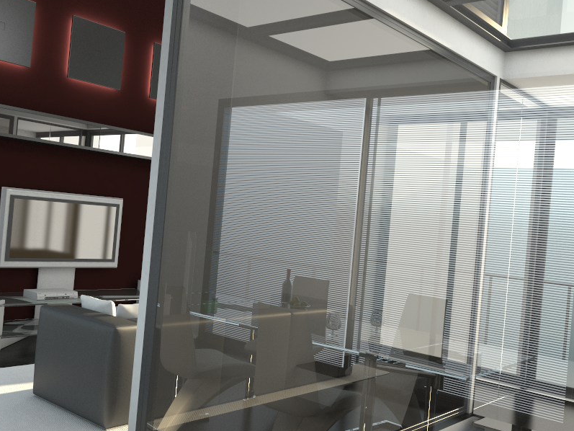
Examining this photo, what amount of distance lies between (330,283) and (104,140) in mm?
5515

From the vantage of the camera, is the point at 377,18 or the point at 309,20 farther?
the point at 309,20

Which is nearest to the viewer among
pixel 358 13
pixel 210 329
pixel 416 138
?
pixel 416 138

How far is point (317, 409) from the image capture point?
79.4 inches

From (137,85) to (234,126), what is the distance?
5684mm

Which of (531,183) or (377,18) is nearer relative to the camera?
(531,183)

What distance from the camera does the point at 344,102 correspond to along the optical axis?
6.64ft

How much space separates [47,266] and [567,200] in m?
6.05

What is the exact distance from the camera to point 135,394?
2.60 m

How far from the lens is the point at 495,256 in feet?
5.53

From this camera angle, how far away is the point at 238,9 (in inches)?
92.8

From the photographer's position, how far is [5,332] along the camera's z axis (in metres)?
5.92

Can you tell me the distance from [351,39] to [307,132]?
1.07 ft

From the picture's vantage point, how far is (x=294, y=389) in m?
2.08

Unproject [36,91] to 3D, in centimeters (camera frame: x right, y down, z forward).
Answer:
(-263, -130, 668)

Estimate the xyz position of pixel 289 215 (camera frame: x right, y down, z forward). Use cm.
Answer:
(1, 0, 214)

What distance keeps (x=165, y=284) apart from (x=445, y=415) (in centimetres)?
124

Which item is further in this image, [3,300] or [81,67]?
[81,67]

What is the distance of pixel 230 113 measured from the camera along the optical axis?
2354 mm

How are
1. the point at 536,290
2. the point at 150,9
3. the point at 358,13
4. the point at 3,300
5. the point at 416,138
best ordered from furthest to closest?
the point at 150,9, the point at 3,300, the point at 358,13, the point at 416,138, the point at 536,290

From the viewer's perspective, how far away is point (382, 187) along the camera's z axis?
1.92 m

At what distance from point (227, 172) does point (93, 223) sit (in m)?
5.12

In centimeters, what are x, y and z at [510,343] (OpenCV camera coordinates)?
(57, 33, 164)
